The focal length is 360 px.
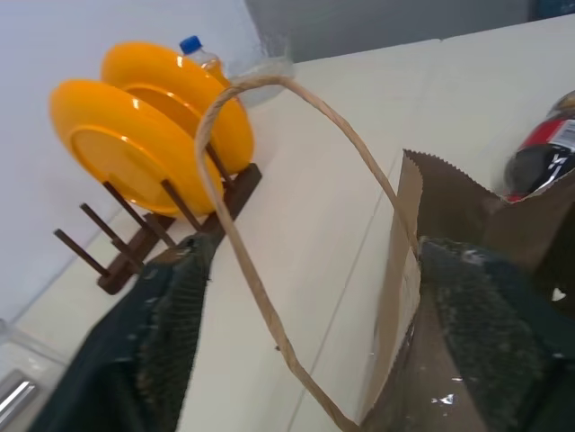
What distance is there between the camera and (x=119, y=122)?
30.5 cm

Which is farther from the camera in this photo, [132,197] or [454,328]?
[132,197]

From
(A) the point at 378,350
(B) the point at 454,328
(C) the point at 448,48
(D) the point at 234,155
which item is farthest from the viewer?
(C) the point at 448,48

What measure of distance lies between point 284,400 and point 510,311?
0.739 feet

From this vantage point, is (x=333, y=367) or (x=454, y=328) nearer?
(x=454, y=328)

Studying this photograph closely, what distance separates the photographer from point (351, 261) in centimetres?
32.2

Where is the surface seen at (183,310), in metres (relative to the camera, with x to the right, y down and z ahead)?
(-0.023, 0.020, 0.077)

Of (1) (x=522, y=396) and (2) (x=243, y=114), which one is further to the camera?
(2) (x=243, y=114)

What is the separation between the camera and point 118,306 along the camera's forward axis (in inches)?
2.71

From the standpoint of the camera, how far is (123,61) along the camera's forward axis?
1.161 ft

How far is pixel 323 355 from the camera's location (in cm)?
26.8

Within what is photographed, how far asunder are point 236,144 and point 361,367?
0.269 metres

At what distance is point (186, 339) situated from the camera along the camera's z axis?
0.077 meters

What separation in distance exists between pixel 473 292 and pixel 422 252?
0.025 m

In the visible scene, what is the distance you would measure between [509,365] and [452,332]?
0.020 m

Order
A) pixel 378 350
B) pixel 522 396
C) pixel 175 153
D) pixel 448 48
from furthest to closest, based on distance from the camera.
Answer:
pixel 448 48 → pixel 175 153 → pixel 378 350 → pixel 522 396

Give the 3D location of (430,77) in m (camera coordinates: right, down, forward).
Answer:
(0.201, -0.202, 0.503)

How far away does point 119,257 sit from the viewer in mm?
425

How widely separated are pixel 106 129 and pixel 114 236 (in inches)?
5.80

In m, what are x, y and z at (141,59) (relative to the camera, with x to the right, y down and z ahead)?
(-0.143, -0.156, 0.343)

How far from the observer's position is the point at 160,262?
82 millimetres

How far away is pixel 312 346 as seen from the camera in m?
0.277

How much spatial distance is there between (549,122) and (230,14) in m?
0.680
